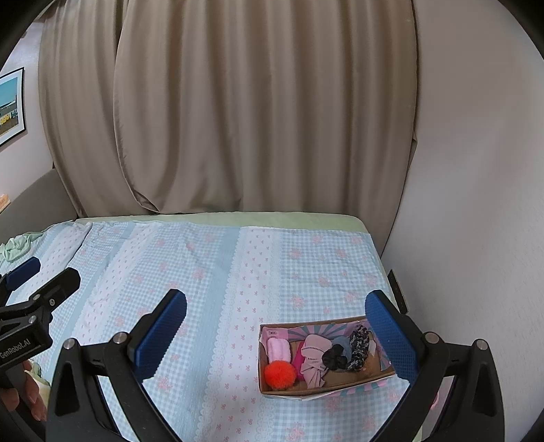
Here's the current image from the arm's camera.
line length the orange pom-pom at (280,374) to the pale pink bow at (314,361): 8.2 cm.
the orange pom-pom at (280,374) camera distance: 34.8 cm.
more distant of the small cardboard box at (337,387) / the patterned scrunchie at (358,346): The patterned scrunchie.
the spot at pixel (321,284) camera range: 63.0 cm.
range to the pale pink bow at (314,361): 37.9 cm.
